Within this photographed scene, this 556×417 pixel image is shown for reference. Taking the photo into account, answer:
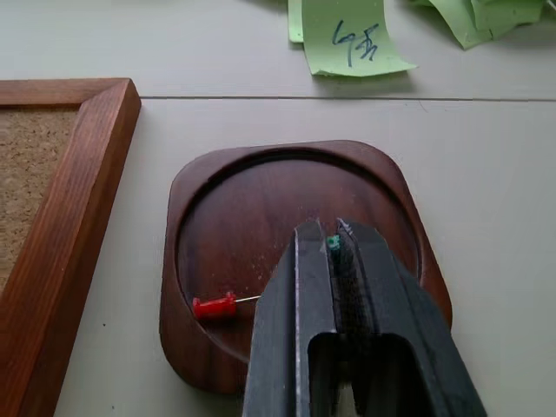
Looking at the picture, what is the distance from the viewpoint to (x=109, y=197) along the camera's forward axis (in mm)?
140

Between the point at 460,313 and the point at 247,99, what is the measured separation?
140mm

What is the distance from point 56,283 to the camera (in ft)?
0.355

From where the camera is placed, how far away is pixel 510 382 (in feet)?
0.342

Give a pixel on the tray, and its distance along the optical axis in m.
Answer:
(260, 200), 0.135 m

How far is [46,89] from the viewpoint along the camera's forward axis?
16.0 centimetres

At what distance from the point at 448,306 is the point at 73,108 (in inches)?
6.92

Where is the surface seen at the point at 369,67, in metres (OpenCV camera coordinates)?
(0.054, -0.080, 0.193)

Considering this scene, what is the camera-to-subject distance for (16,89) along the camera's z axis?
6.29 inches

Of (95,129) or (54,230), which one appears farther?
(95,129)

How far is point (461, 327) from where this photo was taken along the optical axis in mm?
113

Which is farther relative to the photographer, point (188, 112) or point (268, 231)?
point (188, 112)

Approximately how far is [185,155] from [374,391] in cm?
12.7

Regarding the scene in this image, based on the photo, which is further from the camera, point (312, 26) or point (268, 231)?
point (312, 26)

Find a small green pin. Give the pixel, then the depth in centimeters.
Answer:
(332, 244), 8.6 centimeters

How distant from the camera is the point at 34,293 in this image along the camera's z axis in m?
0.106

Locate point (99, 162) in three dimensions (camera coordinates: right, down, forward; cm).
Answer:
(-7.0, -1.9, 13.6)

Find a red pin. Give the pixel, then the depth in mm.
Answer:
(214, 306), 107 mm

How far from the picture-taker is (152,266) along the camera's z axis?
0.417 ft

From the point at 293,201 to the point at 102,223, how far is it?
7.6 cm
